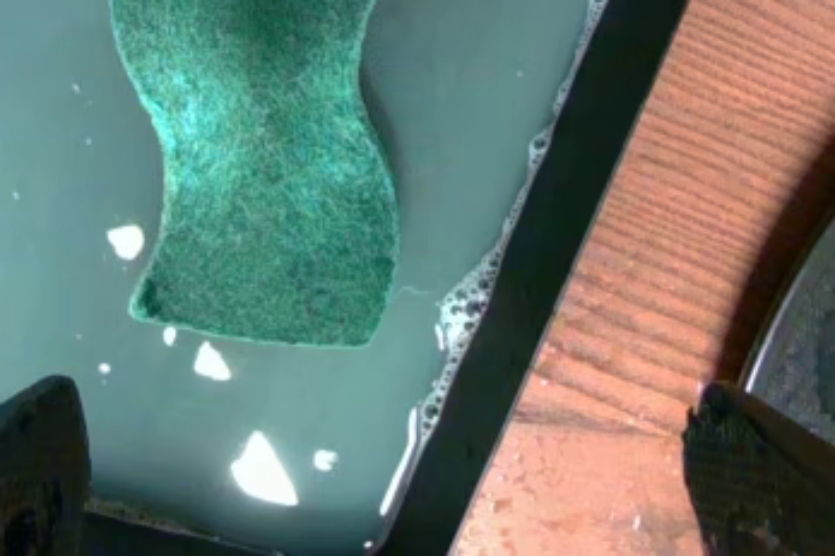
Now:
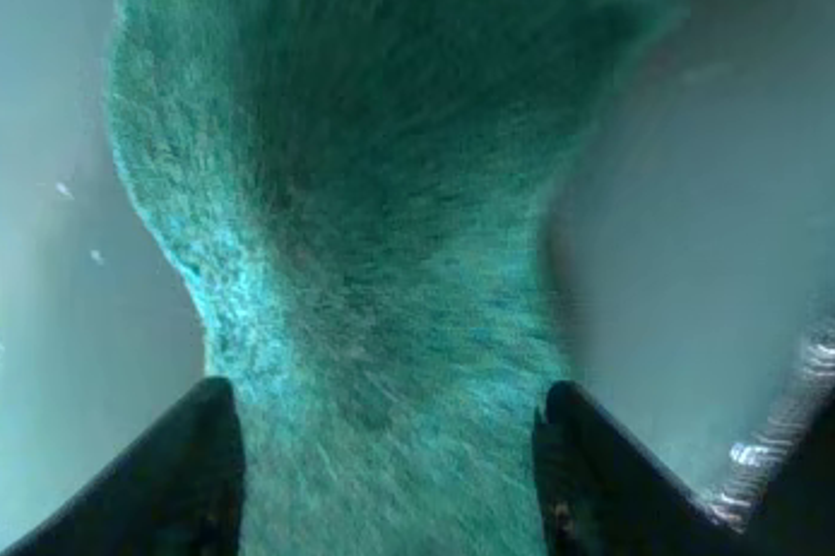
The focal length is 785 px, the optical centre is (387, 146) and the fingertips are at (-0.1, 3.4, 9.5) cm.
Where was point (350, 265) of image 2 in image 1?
[254, 76]
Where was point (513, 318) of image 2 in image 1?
[350, 124]
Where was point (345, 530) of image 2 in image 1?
[258, 256]
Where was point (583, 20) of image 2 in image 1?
out of view
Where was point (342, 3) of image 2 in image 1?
out of view
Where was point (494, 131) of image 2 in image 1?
out of view
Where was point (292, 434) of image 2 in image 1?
[223, 200]
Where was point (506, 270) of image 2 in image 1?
[342, 93]
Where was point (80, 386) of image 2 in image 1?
[72, 217]
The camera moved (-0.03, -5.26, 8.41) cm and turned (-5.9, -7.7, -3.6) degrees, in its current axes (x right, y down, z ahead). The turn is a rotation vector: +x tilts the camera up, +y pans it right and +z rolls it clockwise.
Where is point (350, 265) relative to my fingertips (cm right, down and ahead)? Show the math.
Same point in image 1: (254, 76)
Lens distortion: small
Without the rotation = (254, 76) rotated by (5.9, 7.7, 3.6) degrees = (367, -10)
Parallax in y = -10 − 265 = -275 px
Pixels from centre = -10 − 146 = -156 px
Depth = (focal length × move down − pixels from centre × move ahead) ÷ parallax = (785 × (-5.26) − (-156) × 8.41) ÷ (-275) = (-4129.1 − (-1311.96)) ÷ (-275) = -2817.14 ÷ (-275) = 10.2 cm
Right of the camera = (x − centre x) × depth ÷ focal length = (350 − 387) × 10.2 ÷ 785 = -0.5 cm
Down from the camera = (y − centre y) × depth ÷ focal length = (265 − 146) × 10.2 ÷ 785 = 1.5 cm
From the fingertips = (right, down, depth) − fingertips = (-0.5, 1.5, 10.2) − (-0.1, 3.4, 9.5) = (-0.4, -1.9, 0.7) cm
Is that point where the fingertips would close? maybe
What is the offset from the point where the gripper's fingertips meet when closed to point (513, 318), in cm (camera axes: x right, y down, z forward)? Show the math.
Same point in image 1: (350, 124)
Lens distortion: small
Without the rotation = (350, 124) rotated by (5.9, 7.7, 3.6) degrees = (460, 43)
Parallax in y = 43 − 318 = -275 px
Pixels from centre = 43 − 146 = -103 px
Depth = (focal length × move down − pixels from centre × move ahead) ÷ parallax = (785 × (-5.26) − (-103) × 8.41) ÷ (-275) = (-4129.1 − (-866.23)) ÷ (-275) = -3262.87 ÷ (-275) = 11.9 cm
Right of the camera = (x − centre x) × depth ÷ focal length = (513 − 387) × 11.9 ÷ 785 = 1.9 cm
Down from the camera = (y − centre y) × depth ÷ focal length = (318 − 146) × 11.9 ÷ 785 = 2.6 cm
From the fingertips = (right, down, depth) − fingertips = (1.9, 2.6, 11.9) − (-0.1, 3.4, 9.5) = (2.0, -0.8, 2.4) cm
Is that point where the fingertips would close? no
